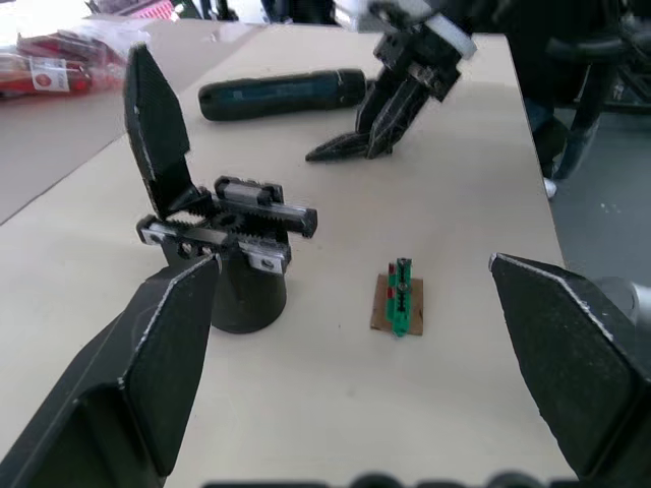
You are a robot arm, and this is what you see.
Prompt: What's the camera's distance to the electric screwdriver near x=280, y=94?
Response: 39.9 cm.

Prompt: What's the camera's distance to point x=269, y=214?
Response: 18.8 cm.

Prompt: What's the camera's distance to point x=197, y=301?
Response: 8.4 cm.

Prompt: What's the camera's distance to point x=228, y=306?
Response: 20.3 cm.

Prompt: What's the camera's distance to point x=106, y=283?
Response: 25.3 cm.

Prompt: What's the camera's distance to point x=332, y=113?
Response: 42.4 cm.

